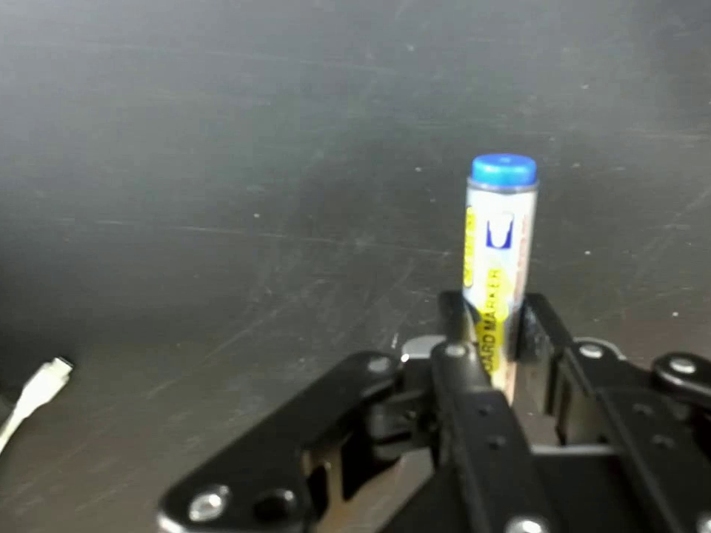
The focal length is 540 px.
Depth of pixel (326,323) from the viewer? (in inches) 9.5 in
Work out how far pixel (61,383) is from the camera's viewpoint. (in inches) 9.9 in
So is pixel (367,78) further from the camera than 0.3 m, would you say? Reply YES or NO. NO
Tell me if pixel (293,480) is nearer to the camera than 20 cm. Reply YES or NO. YES
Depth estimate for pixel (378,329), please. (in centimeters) 24.2 cm
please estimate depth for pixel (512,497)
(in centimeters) 7.3 cm
